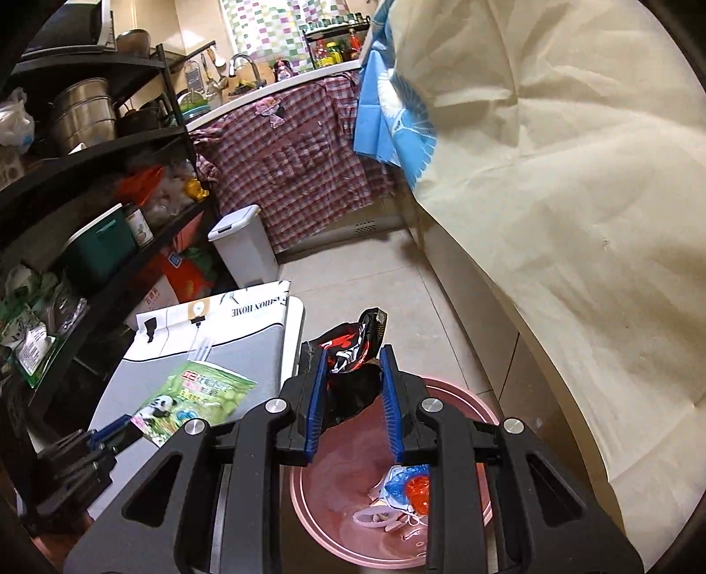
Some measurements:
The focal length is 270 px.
- Which has the larger depth value, the point at (187,307) or the pink basin at (336,486)?
- The point at (187,307)
- Let me know the depth of the cloth-draped counter at (574,221). Use centimeters.
- About 10.7 centimetres
- How far back from the lens is the point at (517,100)? Use centimeters.
- About 13.4 centimetres
- Would the point at (430,283) be farther from the viewpoint than the point at (512,366)?
- Yes
- Let me know the depth of the point at (445,254). Use centimeters.
- About 61.9 centimetres
- Work out whether the point at (306,66) or the point at (531,361) is the more distant one.
- The point at (306,66)
- What is the true 3D distance from the cloth-draped counter at (574,221) to the pink basin at (336,486)? Use centimeters.
- About 42.4 centimetres
